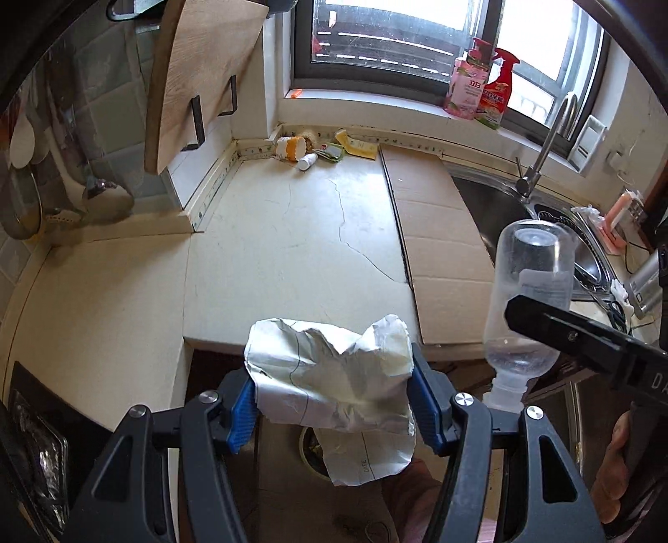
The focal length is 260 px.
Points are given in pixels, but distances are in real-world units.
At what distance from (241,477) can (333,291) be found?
2.637ft

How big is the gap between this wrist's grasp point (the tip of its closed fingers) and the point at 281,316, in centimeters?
19.1

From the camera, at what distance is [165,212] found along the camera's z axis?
0.353 m

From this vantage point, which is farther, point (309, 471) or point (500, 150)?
point (309, 471)

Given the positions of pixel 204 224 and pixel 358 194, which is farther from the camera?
pixel 358 194

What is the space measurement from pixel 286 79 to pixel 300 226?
1.469ft

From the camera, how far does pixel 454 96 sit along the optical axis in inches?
20.12

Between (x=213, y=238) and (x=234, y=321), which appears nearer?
(x=234, y=321)

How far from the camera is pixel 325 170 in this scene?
50.4 centimetres

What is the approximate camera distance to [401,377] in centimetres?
9.4

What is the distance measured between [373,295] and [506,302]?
0.748 ft

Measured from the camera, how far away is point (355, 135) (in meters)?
0.590

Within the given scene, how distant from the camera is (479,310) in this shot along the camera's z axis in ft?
1.055

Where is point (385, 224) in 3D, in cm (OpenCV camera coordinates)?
(8.8, -9.8, 41.9)

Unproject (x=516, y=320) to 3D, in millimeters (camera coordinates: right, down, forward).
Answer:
(90, 19, 102)

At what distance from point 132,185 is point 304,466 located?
0.970 meters

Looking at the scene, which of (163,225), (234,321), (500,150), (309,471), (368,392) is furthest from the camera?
(309,471)

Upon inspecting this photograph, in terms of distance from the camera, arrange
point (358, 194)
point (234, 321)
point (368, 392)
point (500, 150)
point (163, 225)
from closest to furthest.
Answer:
point (368, 392), point (234, 321), point (163, 225), point (358, 194), point (500, 150)

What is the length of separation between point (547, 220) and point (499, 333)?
71.0 centimetres

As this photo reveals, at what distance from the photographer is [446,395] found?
7.6cm

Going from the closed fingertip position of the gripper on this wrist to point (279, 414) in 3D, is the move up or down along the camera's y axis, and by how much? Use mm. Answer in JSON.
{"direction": "down", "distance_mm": 19}

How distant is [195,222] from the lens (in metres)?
0.378

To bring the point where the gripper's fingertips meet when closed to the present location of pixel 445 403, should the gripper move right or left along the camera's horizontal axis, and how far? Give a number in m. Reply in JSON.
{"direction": "right", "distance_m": 0.037}

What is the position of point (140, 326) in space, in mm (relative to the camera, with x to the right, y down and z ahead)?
(-268, 60, 284)

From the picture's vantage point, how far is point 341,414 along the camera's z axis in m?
0.100

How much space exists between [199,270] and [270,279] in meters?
0.111

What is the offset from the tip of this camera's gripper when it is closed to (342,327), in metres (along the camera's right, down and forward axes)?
(0.012, 0.019, 0.177)
